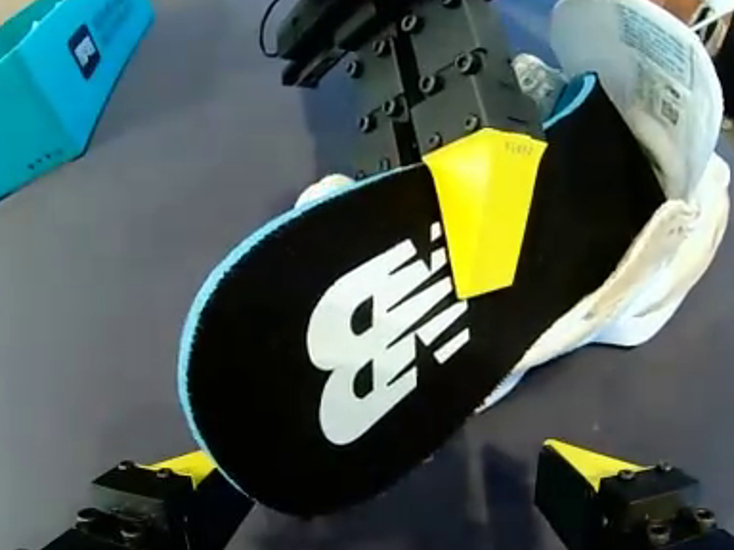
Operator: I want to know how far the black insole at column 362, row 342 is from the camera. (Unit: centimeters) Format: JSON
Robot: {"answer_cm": 8.0}
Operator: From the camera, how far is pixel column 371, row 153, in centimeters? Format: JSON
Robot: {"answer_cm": 11.0}
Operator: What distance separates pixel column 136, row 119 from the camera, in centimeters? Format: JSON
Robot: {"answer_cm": 33.2}
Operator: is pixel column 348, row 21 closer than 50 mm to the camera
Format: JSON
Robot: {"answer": false}
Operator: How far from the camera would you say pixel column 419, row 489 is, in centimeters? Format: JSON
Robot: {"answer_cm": 16.7}
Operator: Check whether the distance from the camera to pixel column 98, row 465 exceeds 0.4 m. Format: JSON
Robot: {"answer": false}
